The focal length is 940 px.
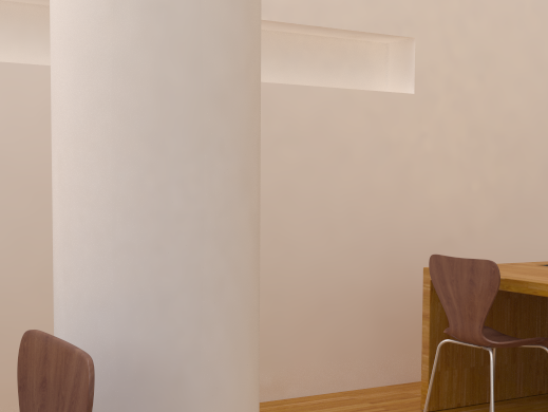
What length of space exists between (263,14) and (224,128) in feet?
7.50

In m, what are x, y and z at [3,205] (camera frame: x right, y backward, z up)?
(-0.99, -3.51, 0.00)

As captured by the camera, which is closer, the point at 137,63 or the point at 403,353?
the point at 137,63

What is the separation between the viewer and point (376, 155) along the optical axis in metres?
4.32

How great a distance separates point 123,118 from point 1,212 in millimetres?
1879

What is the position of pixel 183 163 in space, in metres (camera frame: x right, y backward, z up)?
(-0.17, -1.79, 0.08)

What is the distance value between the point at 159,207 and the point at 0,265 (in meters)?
1.91

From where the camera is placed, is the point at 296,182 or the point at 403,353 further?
the point at 403,353

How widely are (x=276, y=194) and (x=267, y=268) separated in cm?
32

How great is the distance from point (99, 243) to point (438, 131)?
116 inches

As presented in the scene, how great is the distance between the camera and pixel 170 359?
1791 millimetres

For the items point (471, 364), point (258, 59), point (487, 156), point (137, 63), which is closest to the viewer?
point (137, 63)

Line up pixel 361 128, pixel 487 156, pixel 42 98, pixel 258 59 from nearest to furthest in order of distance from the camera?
pixel 258 59, pixel 42 98, pixel 361 128, pixel 487 156

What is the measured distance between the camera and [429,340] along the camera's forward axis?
12.6 feet

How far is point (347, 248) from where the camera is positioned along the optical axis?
14.0 ft

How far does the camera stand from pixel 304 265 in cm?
415

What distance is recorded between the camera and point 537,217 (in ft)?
15.9

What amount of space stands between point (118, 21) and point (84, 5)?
8 centimetres

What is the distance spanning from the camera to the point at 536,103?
4814 mm

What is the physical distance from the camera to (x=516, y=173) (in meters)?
4.76

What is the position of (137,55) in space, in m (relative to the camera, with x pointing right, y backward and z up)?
(-0.25, -1.77, 0.28)

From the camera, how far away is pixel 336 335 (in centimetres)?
424

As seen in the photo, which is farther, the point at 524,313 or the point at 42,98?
the point at 524,313
